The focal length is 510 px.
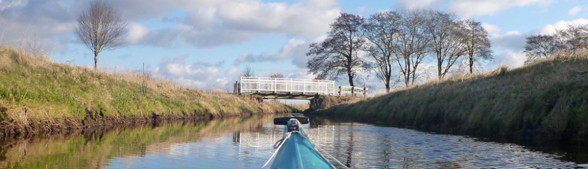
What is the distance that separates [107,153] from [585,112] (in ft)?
29.3

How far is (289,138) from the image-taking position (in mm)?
5570

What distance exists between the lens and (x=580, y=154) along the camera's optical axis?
8516 millimetres

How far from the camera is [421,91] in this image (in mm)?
23125

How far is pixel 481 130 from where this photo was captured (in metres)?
13.8

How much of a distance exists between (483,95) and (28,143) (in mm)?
12553

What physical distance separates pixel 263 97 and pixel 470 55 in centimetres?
1768

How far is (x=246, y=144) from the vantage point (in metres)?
11.1

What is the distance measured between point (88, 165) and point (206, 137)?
531cm

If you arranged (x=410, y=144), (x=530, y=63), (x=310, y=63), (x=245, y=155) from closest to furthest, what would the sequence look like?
1. (x=245, y=155)
2. (x=410, y=144)
3. (x=530, y=63)
4. (x=310, y=63)

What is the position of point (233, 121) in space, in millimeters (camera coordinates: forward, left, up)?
(22797, 2743, -1657)

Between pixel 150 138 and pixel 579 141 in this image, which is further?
pixel 150 138

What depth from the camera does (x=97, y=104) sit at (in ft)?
49.1

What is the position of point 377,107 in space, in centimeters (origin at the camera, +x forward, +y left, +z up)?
(2691, -443, -124)

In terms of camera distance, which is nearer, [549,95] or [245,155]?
[245,155]

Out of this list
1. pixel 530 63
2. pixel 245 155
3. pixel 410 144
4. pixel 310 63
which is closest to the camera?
pixel 245 155

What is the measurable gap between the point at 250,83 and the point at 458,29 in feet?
56.7

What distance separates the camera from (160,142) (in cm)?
1096

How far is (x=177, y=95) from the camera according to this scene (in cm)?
2538

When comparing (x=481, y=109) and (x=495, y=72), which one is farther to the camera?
(x=495, y=72)

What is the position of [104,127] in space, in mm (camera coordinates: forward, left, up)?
(14375, 5390, -1228)

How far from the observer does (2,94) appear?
10.5 metres

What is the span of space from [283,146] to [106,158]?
4012mm
